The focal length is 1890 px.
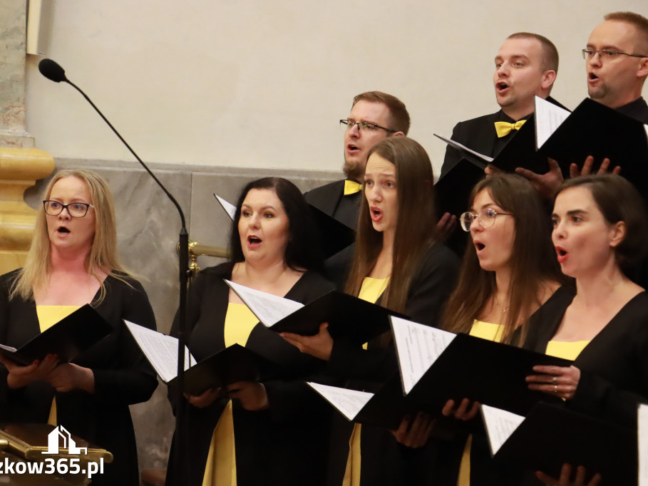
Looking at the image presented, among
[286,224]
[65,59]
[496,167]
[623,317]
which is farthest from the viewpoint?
[65,59]

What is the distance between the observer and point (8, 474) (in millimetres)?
4273

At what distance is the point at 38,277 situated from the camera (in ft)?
22.1

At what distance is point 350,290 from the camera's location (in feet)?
20.6

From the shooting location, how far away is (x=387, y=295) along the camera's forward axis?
5888mm

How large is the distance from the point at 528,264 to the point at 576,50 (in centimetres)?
549

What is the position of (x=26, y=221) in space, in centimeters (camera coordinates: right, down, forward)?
(-135, -10, 855)

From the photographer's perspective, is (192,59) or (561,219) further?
(192,59)

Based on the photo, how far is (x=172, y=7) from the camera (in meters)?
9.52

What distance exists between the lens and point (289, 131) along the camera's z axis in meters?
9.85

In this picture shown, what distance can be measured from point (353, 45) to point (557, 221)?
5155mm

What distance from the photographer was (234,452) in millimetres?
6014

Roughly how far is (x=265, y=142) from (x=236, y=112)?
0.23 m

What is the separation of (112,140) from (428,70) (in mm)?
2001

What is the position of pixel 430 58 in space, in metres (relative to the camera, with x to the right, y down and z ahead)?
(0.59, -1.01, 10.39)

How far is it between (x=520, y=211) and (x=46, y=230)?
2.16m

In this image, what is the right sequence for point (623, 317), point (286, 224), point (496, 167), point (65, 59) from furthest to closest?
1. point (65, 59)
2. point (286, 224)
3. point (496, 167)
4. point (623, 317)

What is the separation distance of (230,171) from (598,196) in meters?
4.70

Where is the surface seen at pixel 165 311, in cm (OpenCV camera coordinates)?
(-76, 33, 914)

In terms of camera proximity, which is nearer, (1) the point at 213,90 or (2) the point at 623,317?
(2) the point at 623,317

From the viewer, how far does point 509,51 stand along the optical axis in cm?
729

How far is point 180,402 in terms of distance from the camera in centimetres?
506

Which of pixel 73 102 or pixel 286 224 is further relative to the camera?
pixel 73 102
